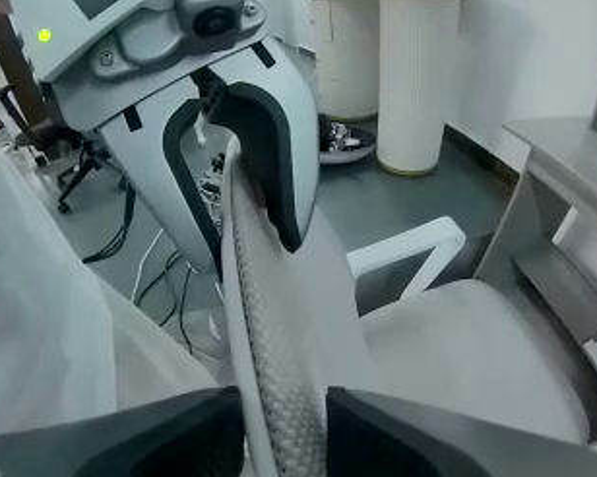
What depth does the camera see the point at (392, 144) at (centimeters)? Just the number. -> 118.3
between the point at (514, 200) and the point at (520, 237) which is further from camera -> point at (520, 237)
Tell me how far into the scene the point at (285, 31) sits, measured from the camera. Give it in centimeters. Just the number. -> 399.1
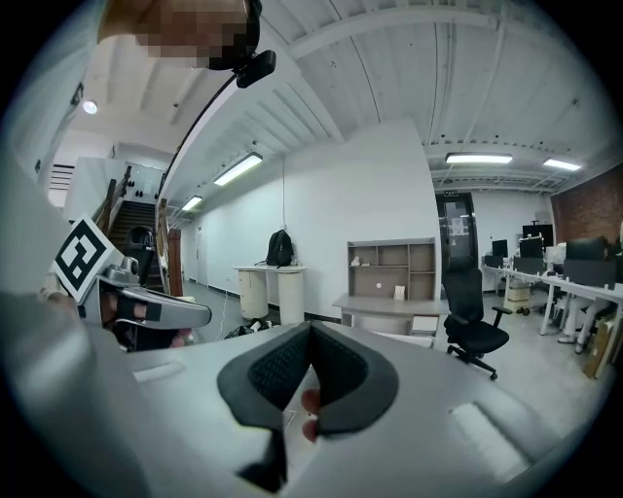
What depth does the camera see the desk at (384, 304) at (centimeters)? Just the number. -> 120.4
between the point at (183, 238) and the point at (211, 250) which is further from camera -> point at (183, 238)
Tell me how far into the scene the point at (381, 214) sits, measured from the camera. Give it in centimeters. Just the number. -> 150.1
